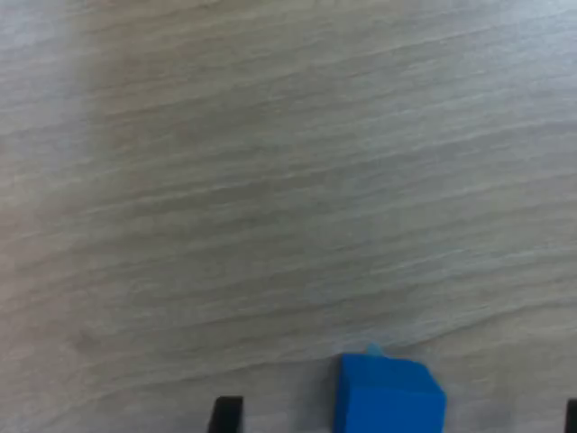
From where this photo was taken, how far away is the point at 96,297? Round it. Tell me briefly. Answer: Looks like 17 centimetres.
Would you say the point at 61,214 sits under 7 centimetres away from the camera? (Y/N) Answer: N
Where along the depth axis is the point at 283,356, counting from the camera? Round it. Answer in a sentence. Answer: The camera is 17 centimetres from the point at 283,356.
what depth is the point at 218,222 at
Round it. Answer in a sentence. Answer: I'd say 16 centimetres.
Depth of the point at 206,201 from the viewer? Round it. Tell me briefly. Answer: Maybe 16 centimetres.
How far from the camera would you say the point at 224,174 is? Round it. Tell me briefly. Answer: 16 centimetres or so.
